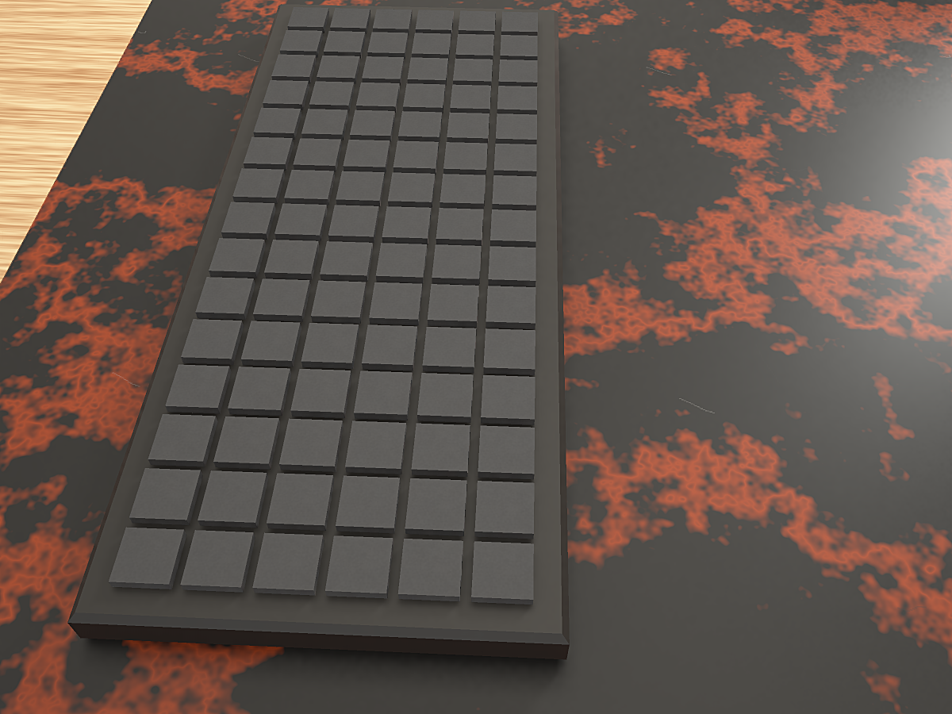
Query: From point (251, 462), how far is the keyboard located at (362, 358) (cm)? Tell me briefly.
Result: Close to 4.8 centimeters.
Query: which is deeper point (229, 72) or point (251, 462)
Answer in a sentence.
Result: That's point (229, 72).
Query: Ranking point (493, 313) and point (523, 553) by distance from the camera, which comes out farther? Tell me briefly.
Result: Point (493, 313), I'd say.
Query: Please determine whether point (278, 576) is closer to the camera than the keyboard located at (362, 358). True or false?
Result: True.
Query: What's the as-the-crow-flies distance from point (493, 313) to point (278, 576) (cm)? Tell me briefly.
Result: Close to 10.9 centimeters.
